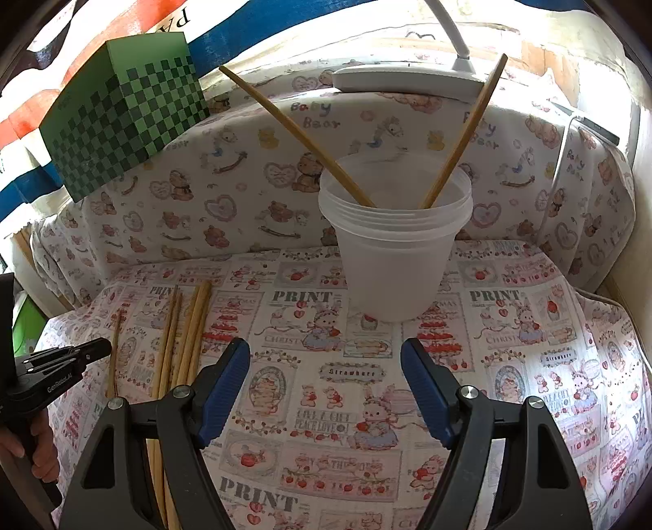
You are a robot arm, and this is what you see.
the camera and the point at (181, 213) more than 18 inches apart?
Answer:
no
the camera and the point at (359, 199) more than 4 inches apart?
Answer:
yes
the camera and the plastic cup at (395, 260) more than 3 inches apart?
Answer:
yes
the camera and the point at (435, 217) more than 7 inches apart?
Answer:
no
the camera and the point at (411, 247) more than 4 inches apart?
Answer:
yes
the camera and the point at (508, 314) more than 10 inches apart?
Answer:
no
